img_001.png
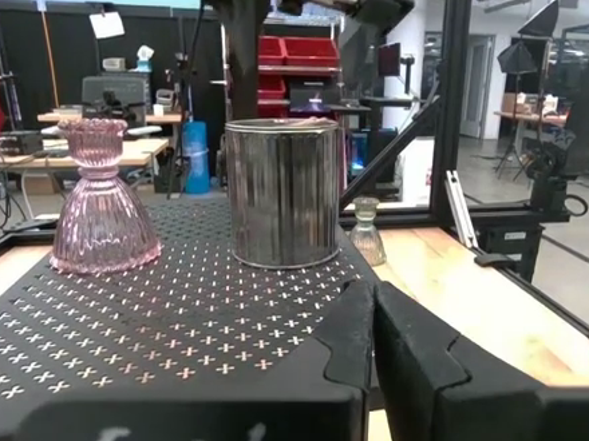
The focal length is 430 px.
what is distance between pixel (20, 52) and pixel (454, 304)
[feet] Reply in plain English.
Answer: Pixel (20, 52) and pixel (454, 304) are 17.5 feet apart.
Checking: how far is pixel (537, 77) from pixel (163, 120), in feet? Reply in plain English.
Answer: Measured in 3D, the distance from pixel (537, 77) to pixel (163, 120) is 12.7 feet.
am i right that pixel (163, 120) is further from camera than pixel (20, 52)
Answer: No
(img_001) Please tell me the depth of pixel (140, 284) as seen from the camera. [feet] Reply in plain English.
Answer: Measured from the camera, pixel (140, 284) is 0.9 feet away.
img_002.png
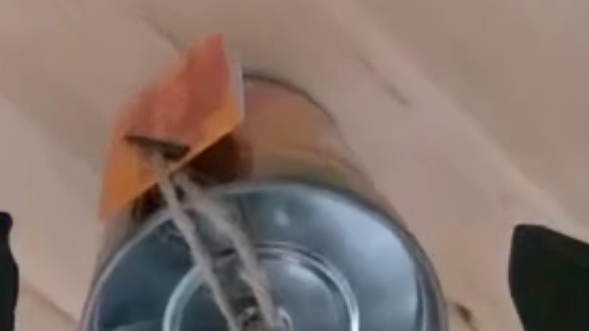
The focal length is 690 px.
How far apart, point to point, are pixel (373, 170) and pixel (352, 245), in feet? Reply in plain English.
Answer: The straight-line distance between pixel (373, 170) and pixel (352, 245) is 0.3 feet.
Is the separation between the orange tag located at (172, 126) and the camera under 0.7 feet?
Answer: Yes
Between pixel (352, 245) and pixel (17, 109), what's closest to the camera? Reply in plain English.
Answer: Between pixel (352, 245) and pixel (17, 109), the one closer to the camera is pixel (352, 245).
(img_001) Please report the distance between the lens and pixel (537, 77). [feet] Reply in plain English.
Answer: Pixel (537, 77) is at a depth of 14.8 feet.
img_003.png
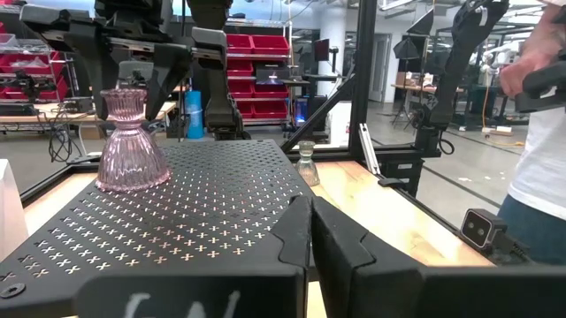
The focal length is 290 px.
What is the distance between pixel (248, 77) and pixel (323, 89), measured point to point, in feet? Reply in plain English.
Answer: The actual distance between pixel (248, 77) and pixel (323, 89) is close to 4.2 feet.
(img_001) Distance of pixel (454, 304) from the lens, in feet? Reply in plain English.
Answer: The depth of pixel (454, 304) is 1.7 feet.
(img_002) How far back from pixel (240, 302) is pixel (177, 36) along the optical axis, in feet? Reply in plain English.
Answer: The difference in camera distance, pixel (177, 36) minus pixel (240, 302), is 0.2 feet.
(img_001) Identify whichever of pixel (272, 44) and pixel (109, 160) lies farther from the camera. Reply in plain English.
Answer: Of pixel (272, 44) and pixel (109, 160), the camera is farther from pixel (272, 44).
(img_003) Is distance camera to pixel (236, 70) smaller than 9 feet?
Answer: No
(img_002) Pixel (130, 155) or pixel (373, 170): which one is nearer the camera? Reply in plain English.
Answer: Looking at pixel (130, 155) and pixel (373, 170), the camera sits closer to pixel (130, 155).
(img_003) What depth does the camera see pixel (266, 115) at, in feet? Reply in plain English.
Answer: The estimated depth of pixel (266, 115) from the camera is 15.8 feet.
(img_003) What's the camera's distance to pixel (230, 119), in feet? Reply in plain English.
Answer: The camera is separated from pixel (230, 119) by 2.3 feet.
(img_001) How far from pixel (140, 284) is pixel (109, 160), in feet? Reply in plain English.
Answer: Pixel (109, 160) and pixel (140, 284) sit about 0.3 feet from each other.
